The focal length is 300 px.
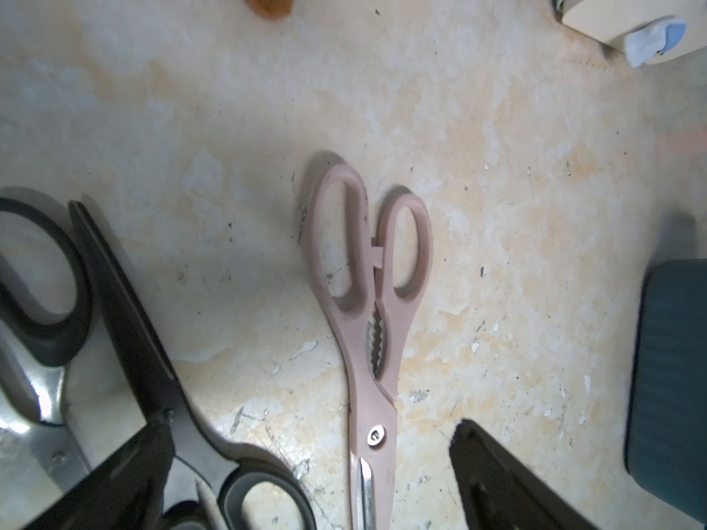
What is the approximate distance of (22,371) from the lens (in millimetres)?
82

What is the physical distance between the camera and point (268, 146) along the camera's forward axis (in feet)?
0.405

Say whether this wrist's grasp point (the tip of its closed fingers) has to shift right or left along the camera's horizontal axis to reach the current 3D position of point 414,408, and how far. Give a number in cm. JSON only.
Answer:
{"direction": "right", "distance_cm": 4.5}

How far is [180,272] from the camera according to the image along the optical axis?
107 millimetres

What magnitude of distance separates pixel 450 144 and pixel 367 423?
15.3 centimetres

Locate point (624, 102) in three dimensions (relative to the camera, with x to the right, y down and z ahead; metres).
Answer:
(0.242, -0.138, 0.299)

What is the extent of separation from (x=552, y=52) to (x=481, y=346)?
8.14 inches

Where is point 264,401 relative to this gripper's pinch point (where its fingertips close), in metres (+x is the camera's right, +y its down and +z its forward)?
(-0.028, 0.006, 0.032)

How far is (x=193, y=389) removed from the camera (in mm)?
111

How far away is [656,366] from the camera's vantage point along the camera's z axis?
1.048 feet

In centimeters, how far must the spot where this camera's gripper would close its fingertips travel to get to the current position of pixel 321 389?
4.8

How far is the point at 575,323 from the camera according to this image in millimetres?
271

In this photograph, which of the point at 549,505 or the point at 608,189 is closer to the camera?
the point at 549,505

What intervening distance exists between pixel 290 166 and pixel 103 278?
0.081 m

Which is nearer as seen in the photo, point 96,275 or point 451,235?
point 96,275

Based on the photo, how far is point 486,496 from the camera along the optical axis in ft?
0.296

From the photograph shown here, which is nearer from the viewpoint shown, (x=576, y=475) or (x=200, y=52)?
(x=200, y=52)

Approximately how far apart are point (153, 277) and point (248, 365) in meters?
0.050

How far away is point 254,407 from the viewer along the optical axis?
0.125m

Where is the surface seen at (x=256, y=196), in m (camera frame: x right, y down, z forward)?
(-0.042, -0.027, 0.122)

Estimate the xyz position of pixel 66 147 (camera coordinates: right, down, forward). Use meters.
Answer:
(-0.095, -0.036, 0.087)

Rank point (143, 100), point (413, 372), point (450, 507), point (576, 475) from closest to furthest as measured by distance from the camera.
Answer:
point (143, 100) → point (413, 372) → point (450, 507) → point (576, 475)

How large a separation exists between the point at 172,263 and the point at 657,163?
0.460 meters

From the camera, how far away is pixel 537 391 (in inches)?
9.62

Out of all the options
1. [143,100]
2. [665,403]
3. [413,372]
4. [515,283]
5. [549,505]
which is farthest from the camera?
[665,403]

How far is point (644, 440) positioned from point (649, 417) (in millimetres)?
22

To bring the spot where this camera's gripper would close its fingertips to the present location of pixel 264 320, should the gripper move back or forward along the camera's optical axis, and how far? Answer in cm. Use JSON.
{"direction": "forward", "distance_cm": 3.1}
